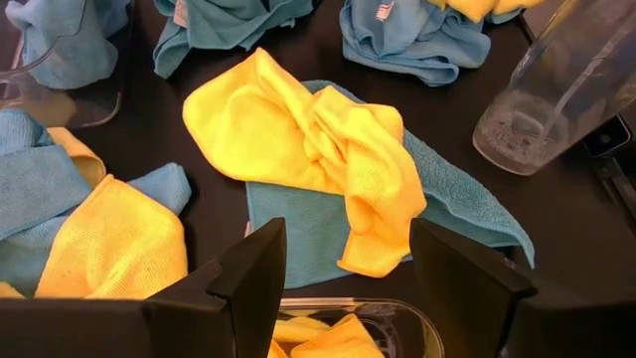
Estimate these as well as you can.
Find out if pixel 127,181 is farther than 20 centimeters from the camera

yes

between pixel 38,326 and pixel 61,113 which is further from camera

pixel 61,113

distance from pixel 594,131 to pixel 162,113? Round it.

46 centimeters

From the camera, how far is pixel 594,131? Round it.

31 centimeters

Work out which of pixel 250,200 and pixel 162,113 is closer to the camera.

pixel 250,200

